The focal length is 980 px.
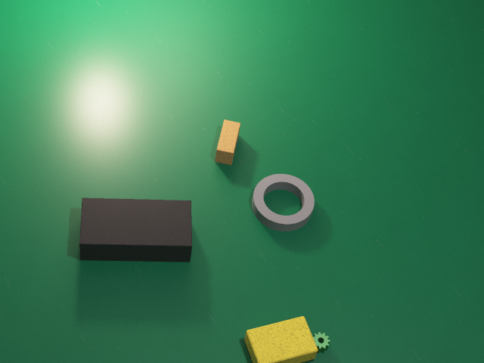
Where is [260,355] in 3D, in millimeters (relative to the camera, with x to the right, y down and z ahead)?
(30, 280, 1575)

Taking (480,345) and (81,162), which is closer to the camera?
(480,345)

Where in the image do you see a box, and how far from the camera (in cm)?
(135,230), 167.3 cm

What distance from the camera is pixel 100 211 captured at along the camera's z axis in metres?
1.69

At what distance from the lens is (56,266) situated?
1.67 meters

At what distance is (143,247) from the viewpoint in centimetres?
166.3

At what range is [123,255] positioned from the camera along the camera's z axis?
5.515ft

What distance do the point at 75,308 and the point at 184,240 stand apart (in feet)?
0.70

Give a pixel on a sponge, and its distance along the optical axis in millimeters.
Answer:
[281,342], 1592 millimeters

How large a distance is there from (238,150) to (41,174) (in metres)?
0.37

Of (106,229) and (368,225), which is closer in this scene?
(106,229)

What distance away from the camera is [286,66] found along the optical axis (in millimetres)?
2017

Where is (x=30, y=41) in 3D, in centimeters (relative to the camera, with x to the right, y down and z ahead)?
(-42.9, -28.5, 197.8)

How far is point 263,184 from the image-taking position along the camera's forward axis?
179.8 cm

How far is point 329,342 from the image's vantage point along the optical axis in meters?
1.63

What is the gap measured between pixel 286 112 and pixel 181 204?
349 millimetres

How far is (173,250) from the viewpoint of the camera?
65.96 inches

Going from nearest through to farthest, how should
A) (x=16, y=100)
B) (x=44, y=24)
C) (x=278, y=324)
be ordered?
(x=278, y=324) < (x=16, y=100) < (x=44, y=24)

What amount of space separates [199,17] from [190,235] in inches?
23.41
